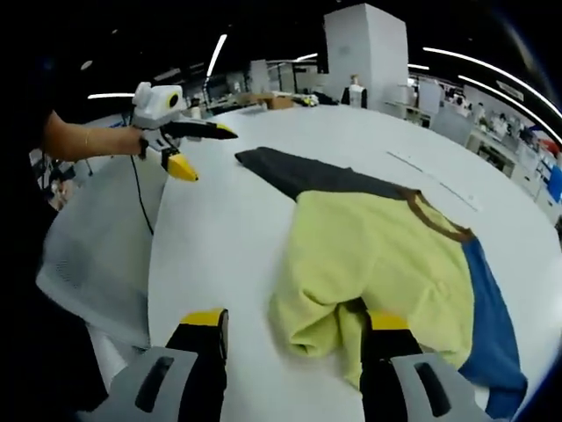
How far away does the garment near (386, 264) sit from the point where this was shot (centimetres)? 13.9 cm
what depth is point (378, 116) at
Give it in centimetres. 83.9 cm
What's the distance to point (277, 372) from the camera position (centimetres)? 12.0 cm
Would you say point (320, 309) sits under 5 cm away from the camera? no
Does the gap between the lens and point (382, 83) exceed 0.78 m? yes
